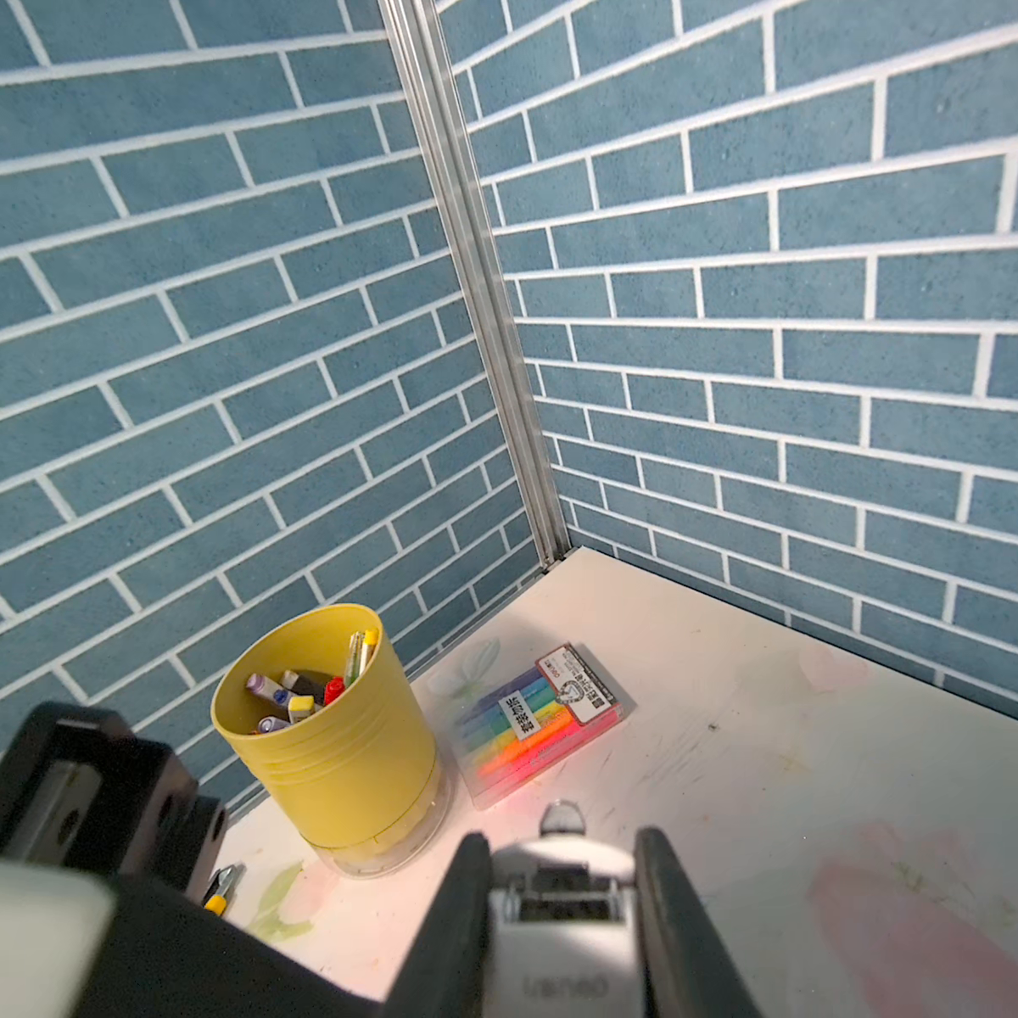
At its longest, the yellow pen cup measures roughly 7 in.
